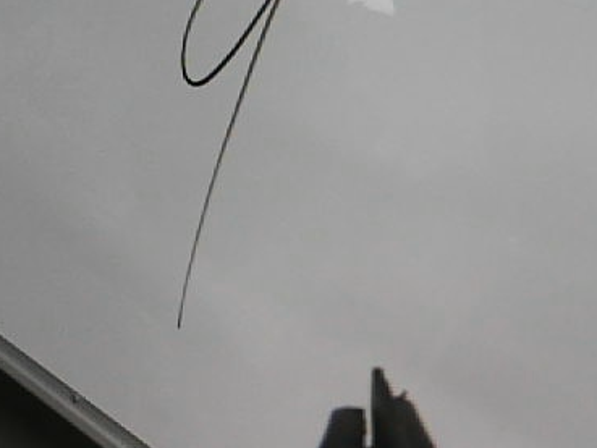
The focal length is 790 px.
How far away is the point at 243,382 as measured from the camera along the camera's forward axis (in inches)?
16.60

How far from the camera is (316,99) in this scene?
0.396 metres

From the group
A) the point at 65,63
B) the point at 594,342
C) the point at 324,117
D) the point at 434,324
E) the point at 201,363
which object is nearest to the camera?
the point at 594,342

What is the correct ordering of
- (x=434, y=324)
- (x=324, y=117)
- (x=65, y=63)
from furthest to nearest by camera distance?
(x=65, y=63), (x=324, y=117), (x=434, y=324)

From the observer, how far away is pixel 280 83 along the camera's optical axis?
16.01 inches

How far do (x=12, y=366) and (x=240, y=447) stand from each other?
6.70 inches

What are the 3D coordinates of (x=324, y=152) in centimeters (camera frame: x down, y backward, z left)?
(-3.5, -39.4, -1.3)

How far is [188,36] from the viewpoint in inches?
17.15

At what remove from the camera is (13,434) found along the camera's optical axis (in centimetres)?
115.8

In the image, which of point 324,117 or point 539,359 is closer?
point 539,359

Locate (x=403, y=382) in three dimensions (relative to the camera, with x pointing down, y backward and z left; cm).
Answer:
(7.5, -37.2, -5.0)

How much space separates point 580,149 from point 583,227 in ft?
0.107

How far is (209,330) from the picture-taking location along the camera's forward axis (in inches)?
17.01

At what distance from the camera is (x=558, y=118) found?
0.334m

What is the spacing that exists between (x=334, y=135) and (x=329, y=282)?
0.238 ft

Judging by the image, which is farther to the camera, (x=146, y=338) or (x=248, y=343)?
(x=146, y=338)

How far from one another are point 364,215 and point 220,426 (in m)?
0.143

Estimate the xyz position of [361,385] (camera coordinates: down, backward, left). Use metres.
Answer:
(0.079, -0.384, -0.031)

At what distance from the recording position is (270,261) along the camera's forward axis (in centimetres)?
41.1

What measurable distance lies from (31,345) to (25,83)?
158mm

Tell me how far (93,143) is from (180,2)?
0.096 m

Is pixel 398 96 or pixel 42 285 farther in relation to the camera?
pixel 42 285

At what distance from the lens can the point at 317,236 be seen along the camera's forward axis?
396mm
